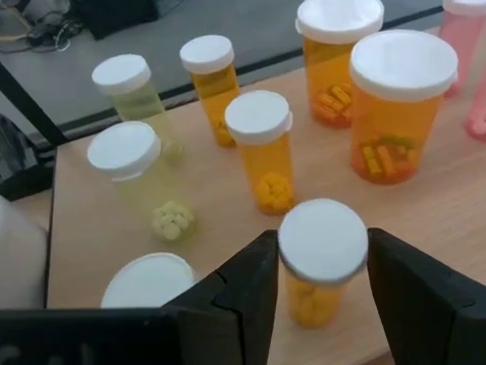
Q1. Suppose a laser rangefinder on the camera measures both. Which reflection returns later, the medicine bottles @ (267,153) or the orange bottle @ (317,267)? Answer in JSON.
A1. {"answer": "the medicine bottles"}

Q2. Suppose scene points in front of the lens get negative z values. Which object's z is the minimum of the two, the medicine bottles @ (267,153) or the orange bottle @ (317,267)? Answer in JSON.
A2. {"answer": "the medicine bottles"}

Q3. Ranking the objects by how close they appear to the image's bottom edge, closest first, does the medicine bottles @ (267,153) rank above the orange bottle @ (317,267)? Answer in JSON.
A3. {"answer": "no"}

